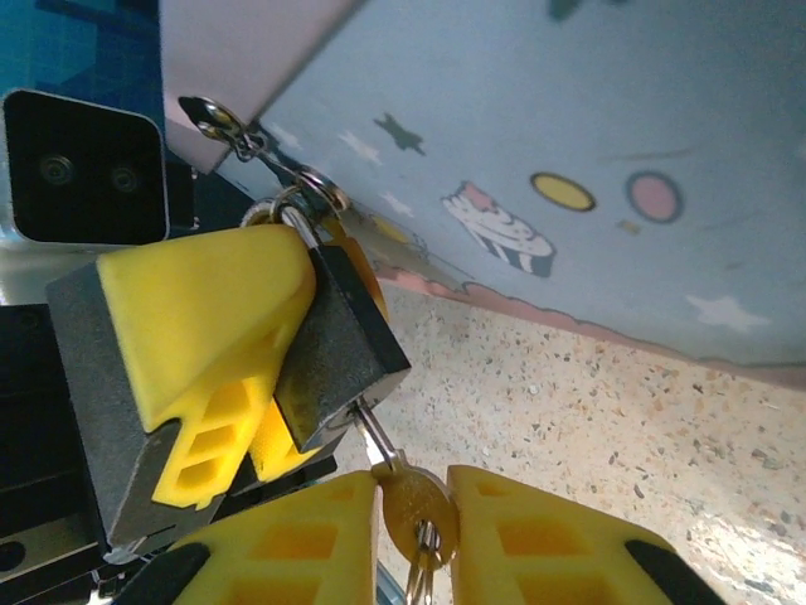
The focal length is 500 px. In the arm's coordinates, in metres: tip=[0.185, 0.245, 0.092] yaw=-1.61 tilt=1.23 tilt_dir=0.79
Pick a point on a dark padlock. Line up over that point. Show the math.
Dark padlock: pixel (338, 343)
Where the gripper would land: (694, 469)
Offset right in the image ≈ 0.007 m, after correcting for the viewing angle (in raw pixels, the point is left of the landing spot)
Offset up in the image ≈ 0.026 m
Image right, in the arm's axes = (cos(yaw), sin(yaw)) = (cos(-1.61), sin(-1.61)) = (-0.039, -0.999)
Image up, in the arm's axes = (-sin(yaw), cos(yaw)) = (0.999, -0.039)
Move = offset right × image right + offset up × image up = 0.007 × (-0.039, -0.999) + 0.026 × (0.999, -0.039) = (0.026, -0.008) m
New position = tip + move = (0.185, 0.245) + (0.026, -0.008) = (0.211, 0.237) m
Length of the move = √(0.026² + (-0.008)²) = 0.027 m
Lined up already (within 0.02 m)? 0.027 ≥ 0.02, so no
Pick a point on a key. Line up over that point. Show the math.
Key: pixel (416, 502)
Where the gripper would land: (694, 469)
Offset right in the image ≈ 0.012 m, after correcting for the viewing angle (in raw pixels, the point is left of the landing spot)
Offset up in the image ≈ -0.001 m
Image right, in the arm's axes = (cos(yaw), sin(yaw)) = (cos(-1.61), sin(-1.61)) = (-0.039, -0.999)
Image up, in the arm's axes = (-sin(yaw), cos(yaw)) = (0.999, -0.039)
Move = offset right × image right + offset up × image up = 0.012 × (-0.039, -0.999) + (-0.001) × (0.999, -0.039) = (-0.001, -0.012) m
New position = tip + move = (0.185, 0.245) + (-0.001, -0.012) = (0.184, 0.233) m
Length of the move = √((-0.001)² + (-0.012)²) = 0.012 m
Lined up already (within 0.02 m)? 0.012 < 0.02, so yes
